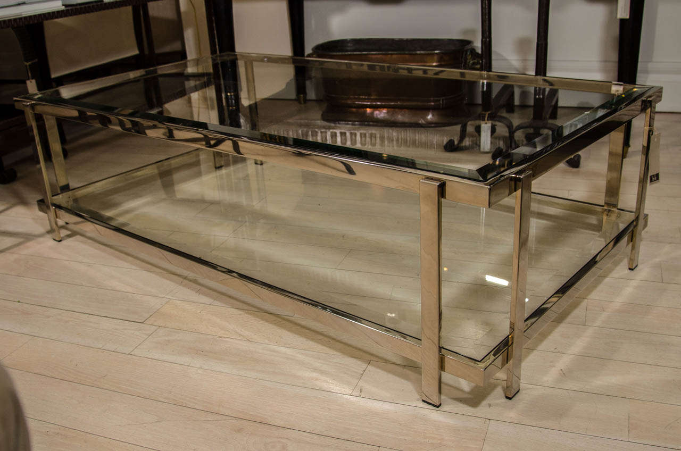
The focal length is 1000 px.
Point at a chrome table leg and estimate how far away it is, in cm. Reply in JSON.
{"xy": [430, 291], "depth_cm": 201.6}
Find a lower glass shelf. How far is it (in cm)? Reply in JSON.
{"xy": [351, 240], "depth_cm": 272.3}
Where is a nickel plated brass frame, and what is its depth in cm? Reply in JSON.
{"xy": [383, 177], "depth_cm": 200.3}
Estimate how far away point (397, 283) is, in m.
2.442
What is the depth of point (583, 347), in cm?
224.5
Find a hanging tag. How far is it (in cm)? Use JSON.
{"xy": [654, 158], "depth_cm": 242.3}
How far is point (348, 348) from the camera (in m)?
2.303
